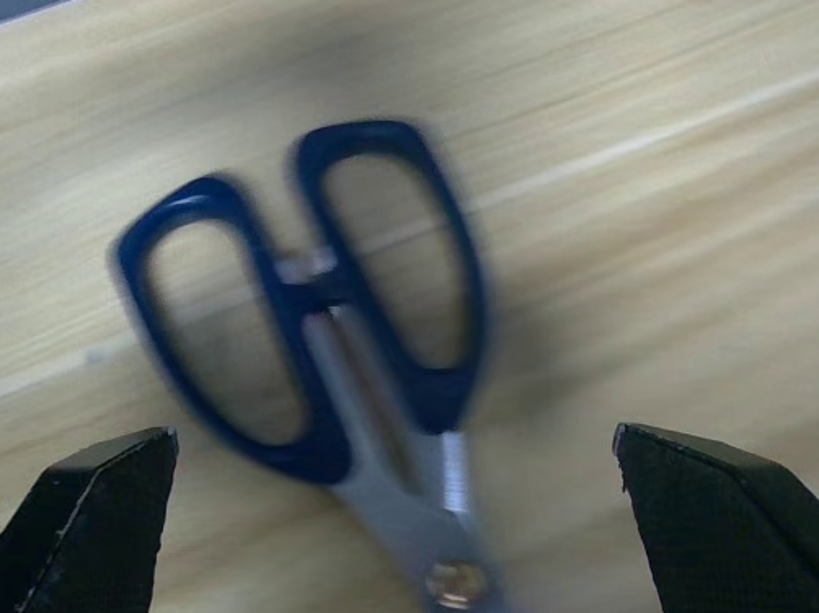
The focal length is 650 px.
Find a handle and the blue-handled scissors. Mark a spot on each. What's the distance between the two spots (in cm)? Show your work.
Handle: at (315, 457), depth ≈ 13.5 cm
Blue-handled scissors: at (327, 310), depth ≈ 14.5 cm
Difference across the image ≈ 3.2 cm
Depth difference = 14.5 - 13.5 = 1.0 cm
Total distance = √(difference across the image² + depth difference²) = √(3.2² + 1.0²) = 3.4 cm
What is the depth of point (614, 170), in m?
0.156
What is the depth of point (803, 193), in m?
0.155
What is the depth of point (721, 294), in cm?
14.9
